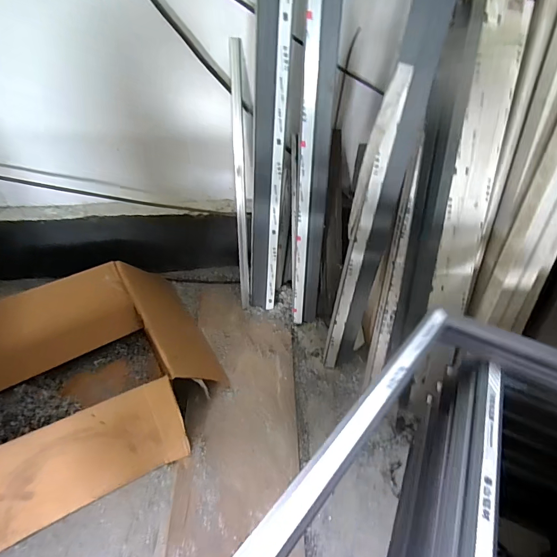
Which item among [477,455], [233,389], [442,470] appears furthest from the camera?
[233,389]

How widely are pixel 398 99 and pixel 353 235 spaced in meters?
0.409

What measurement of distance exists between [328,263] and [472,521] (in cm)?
102.7

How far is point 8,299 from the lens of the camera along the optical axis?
1.300m

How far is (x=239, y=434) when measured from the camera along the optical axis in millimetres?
1295

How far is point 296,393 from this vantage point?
140.5cm

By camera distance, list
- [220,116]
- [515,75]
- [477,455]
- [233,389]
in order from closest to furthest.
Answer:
[477,455], [515,75], [233,389], [220,116]

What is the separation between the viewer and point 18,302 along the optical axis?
1.312 m

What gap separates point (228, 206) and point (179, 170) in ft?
0.968

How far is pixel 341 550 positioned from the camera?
1.106m

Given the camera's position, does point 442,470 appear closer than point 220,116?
Yes

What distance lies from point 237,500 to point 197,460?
170 millimetres

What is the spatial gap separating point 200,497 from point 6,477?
50.4 cm

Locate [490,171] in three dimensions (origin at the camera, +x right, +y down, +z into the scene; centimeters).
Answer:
(57.1, -28.9, 99.2)

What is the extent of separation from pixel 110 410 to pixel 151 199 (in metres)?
0.911

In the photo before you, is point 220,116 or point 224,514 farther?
point 220,116

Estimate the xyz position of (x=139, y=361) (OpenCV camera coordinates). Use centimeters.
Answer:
(-50.4, 30.1, 141.7)

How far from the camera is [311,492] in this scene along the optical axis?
20.04 inches

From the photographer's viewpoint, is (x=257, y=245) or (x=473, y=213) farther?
(x=257, y=245)

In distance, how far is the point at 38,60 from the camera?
1.388m

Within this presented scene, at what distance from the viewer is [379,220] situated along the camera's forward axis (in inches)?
45.67

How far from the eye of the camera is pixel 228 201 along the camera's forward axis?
163.7cm

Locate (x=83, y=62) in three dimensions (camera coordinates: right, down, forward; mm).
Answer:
(-750, -835, 1460)
